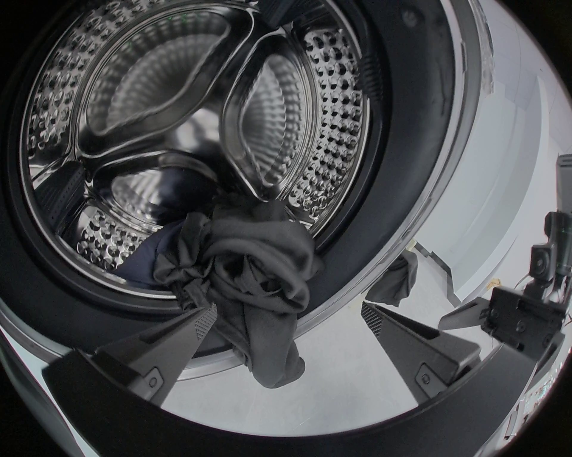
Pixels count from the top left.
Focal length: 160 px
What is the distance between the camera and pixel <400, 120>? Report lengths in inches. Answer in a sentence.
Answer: The distance from the camera to pixel <400, 120> is 3.3 inches.
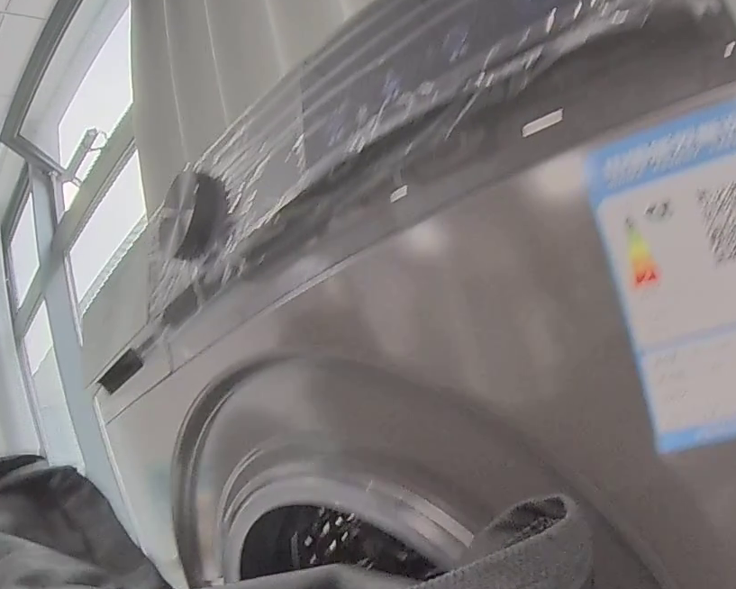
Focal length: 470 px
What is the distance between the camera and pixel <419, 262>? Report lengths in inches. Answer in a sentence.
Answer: The distance from the camera to pixel <419, 262> is 7.9 inches.
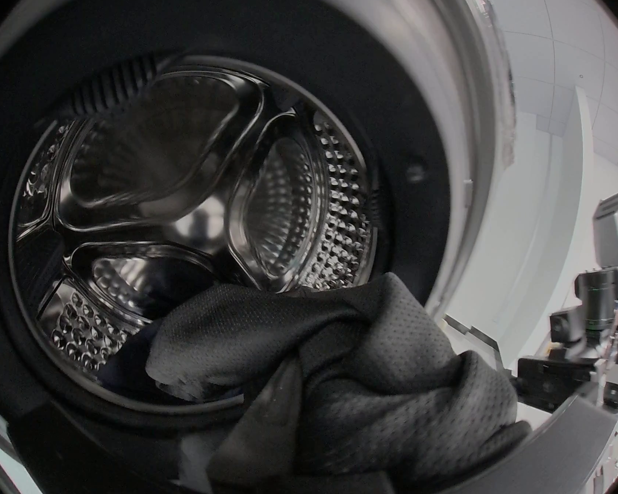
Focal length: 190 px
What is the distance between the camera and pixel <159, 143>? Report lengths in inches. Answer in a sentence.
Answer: The distance from the camera to pixel <159, 143> is 8.5 inches.
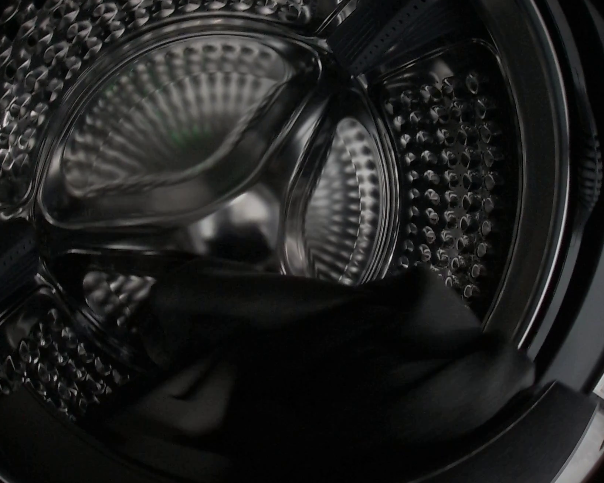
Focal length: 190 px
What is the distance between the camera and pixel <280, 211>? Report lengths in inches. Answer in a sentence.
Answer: The distance from the camera to pixel <280, 211> is 7.8 inches.
